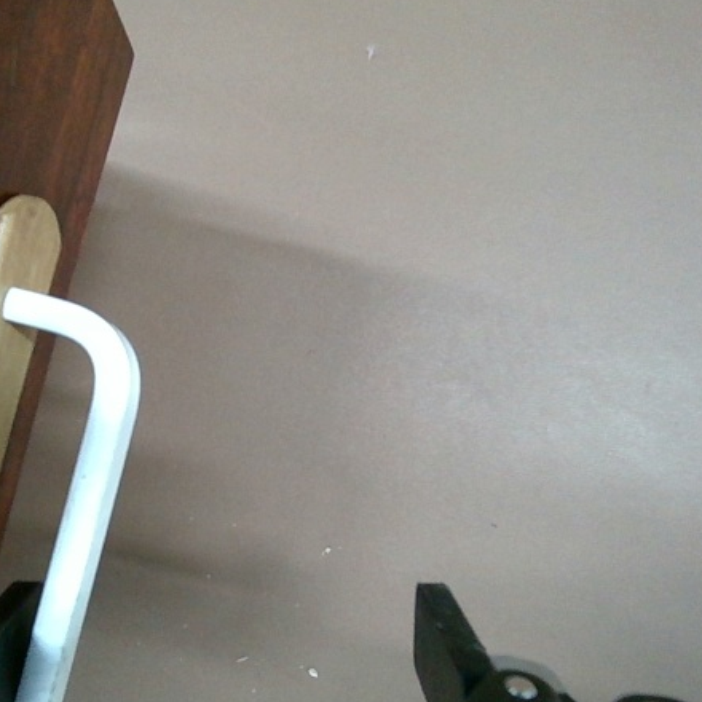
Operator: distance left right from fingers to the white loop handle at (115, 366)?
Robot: Roughly 0.9 inches left.
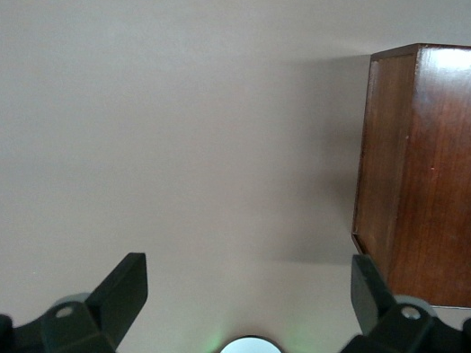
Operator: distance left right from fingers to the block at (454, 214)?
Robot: Roughly 9.7 inches right.
